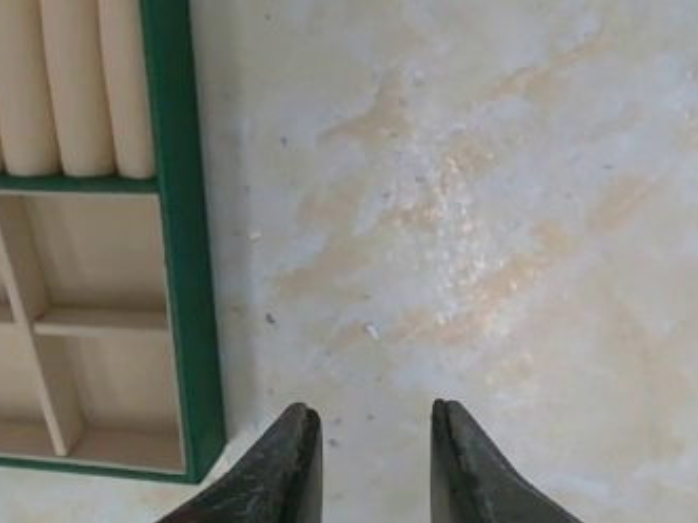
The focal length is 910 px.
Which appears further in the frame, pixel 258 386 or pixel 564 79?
pixel 258 386

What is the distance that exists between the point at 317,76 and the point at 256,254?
0.176 ft

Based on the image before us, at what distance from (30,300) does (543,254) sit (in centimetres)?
14.4

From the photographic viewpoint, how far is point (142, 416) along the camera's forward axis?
28.0 cm

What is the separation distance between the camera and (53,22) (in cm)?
23.4

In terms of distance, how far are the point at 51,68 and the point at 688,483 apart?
20.7 cm

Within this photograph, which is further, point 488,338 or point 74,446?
point 74,446

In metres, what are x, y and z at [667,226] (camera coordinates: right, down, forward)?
(0.083, -0.009, 0.233)

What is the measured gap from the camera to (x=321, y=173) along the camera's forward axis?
0.821 ft

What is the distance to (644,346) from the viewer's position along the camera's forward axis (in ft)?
0.80

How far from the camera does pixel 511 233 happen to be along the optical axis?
0.798ft

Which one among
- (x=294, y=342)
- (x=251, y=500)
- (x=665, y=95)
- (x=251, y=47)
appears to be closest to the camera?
(x=251, y=500)

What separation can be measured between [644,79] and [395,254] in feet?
0.26

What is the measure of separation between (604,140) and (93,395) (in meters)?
0.17

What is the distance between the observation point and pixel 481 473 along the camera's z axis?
0.11m

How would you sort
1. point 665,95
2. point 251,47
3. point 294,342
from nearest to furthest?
point 665,95
point 251,47
point 294,342

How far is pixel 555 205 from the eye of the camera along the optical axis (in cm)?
23.8

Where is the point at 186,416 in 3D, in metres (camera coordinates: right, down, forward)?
(-0.045, 0.044, 0.258)

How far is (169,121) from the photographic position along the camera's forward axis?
238 millimetres

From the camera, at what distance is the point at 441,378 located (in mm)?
261

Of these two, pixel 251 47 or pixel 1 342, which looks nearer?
pixel 251 47

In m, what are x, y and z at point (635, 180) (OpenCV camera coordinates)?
(0.074, -0.021, 0.231)

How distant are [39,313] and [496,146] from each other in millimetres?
139
